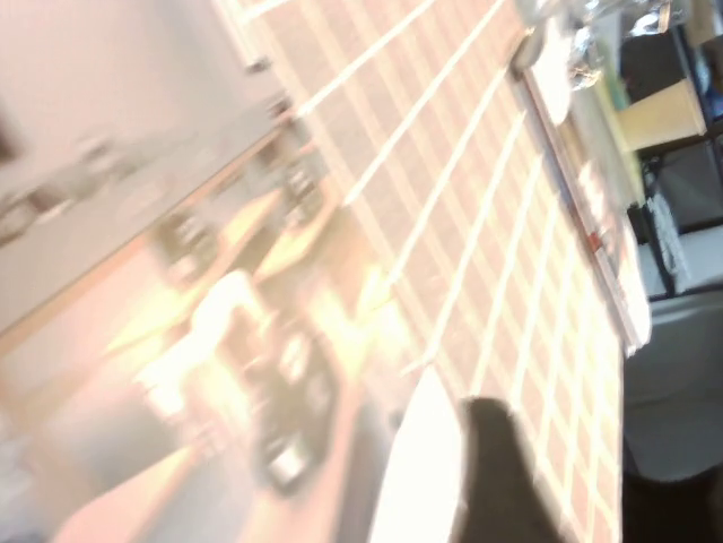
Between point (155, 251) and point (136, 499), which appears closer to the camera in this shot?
point (136, 499)

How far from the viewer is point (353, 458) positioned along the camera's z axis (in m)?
0.253

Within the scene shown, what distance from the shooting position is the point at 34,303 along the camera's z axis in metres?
0.159

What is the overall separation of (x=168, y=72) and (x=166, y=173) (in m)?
0.043

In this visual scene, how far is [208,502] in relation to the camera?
0.180m

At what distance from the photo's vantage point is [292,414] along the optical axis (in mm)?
229

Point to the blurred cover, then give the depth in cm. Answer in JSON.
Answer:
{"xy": [171, 341], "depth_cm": 19.1}

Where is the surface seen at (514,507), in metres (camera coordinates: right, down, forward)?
(0.019, 0.027, 0.081)

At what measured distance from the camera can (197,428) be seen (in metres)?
0.187

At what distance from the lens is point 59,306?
0.540 feet

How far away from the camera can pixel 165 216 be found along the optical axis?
0.208 metres

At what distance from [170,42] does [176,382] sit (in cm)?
12.1

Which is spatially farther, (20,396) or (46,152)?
(46,152)

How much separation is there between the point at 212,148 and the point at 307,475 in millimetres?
115

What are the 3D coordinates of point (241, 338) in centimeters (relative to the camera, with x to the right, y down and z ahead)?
(-3.7, 1.9, 21.9)

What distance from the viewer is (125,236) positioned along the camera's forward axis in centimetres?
19.1

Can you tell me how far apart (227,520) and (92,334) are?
63 mm

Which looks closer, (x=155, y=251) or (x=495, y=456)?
(x=495, y=456)
